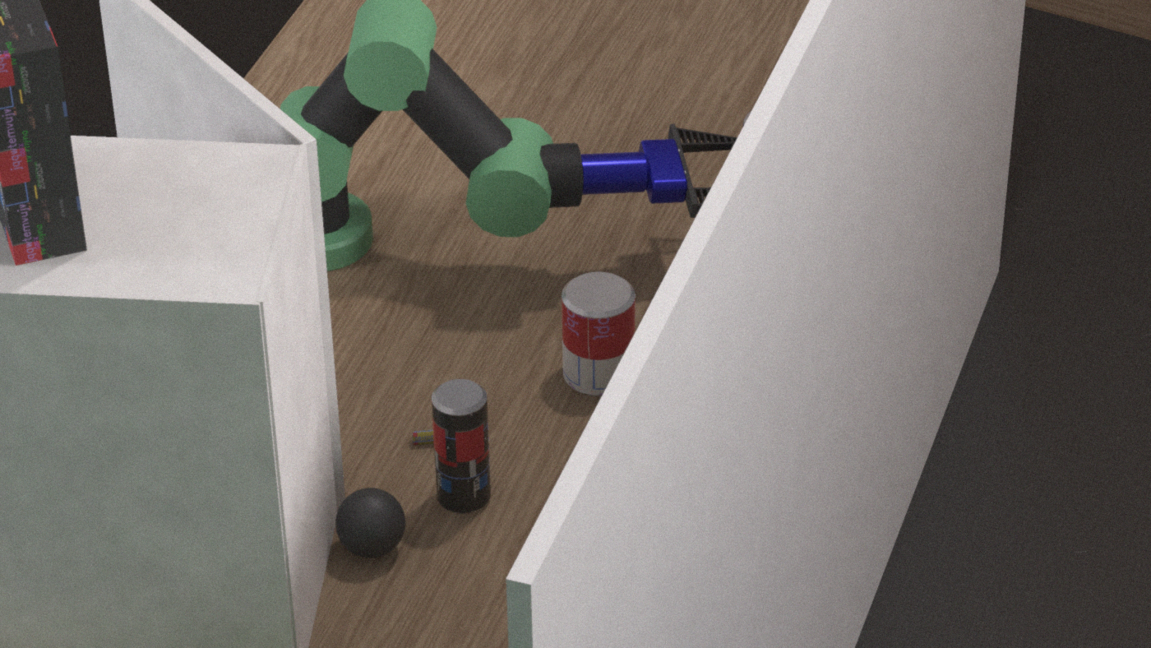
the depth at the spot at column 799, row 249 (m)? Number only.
2.94
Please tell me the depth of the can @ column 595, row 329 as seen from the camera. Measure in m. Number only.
2.95
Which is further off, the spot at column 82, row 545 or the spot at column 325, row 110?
spot at column 325, row 110
